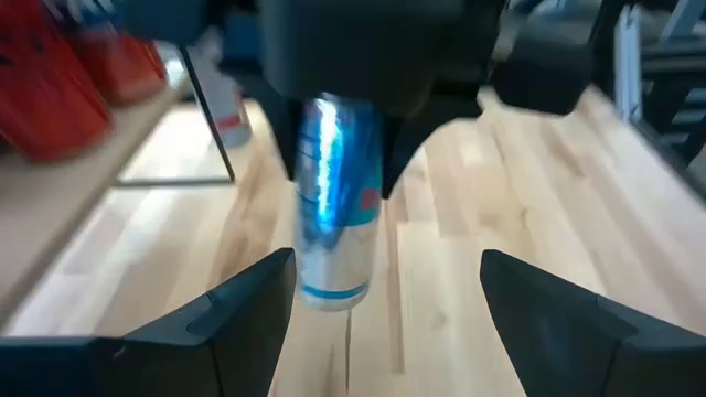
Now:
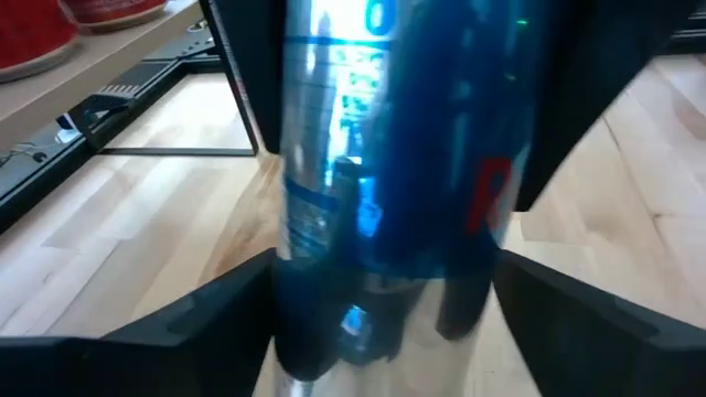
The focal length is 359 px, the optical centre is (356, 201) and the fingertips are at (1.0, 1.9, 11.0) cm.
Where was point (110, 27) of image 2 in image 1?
[130, 101]
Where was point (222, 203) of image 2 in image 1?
[212, 226]
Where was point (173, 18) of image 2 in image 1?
[171, 88]
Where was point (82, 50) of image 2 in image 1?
[115, 125]
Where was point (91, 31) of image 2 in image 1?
[114, 106]
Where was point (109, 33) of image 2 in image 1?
[129, 106]
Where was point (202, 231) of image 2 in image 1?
[200, 250]
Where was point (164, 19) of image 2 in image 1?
[166, 89]
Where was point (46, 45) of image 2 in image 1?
[94, 131]
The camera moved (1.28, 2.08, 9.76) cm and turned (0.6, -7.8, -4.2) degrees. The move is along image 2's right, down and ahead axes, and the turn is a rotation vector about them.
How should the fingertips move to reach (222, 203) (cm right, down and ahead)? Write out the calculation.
In image 1: (212, 226)
Lens distortion: small
With the camera's turn undone = (212, 226) rotated by (-0.6, 7.8, 4.2) degrees = (265, 220)
Parallax in x = 265 - 222 = 43 px
Pixels from centre = 265 - 356 = -91 px
Depth = (focal length * move right - pixels from centre * move ahead) / parallax = (359 * 1.28 - (-91) * 9.76) / 43 = (459.52 - (-888.16)) / 43 = 1347.68 / 43 = 31.3 cm
Right of the camera = (x - centre x) * depth / focal length = (222 - 356) * 31.3 / 359 = -11.7 cm
Down from the camera = (y - centre y) * depth / focal length = (203 - 201) * 31.3 / 359 = 0.2 cm
From the fingertips = (right, down, depth) - fingertips = (-11.7, 0.2, 31.3) - (1.0, 1.9, 11.0) = (-12.7, -1.7, 20.3) cm
Between the fingers? no
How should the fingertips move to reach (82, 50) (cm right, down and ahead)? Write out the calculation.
In image 1: (115, 125)
Lens distortion: small
With the camera's turn undone = (115, 125) rotated by (-0.6, 7.8, 4.2) degrees = (186, 120)
Parallax in x = 186 - 82 = 104 px
Pixels from centre = 186 - 356 = -170 px
Depth = (focal length * move right - pixels from centre * move ahead) / parallax = (359 * 1.28 - (-170) * 9.76) / 104 = (459.52 - (-1659.2)) / 104 = 2118.72 / 104 = 20.4 cm
Right of the camera ~ -15.8 cm
Down from the camera ~ -8.8 cm
From the fingertips = (right, down, depth) - fingertips = (-15.8, -8.8, 20.4) - (1.0, 1.9, 11.0) = (-16.8, -10.7, 9.4) cm
Between the fingers? no
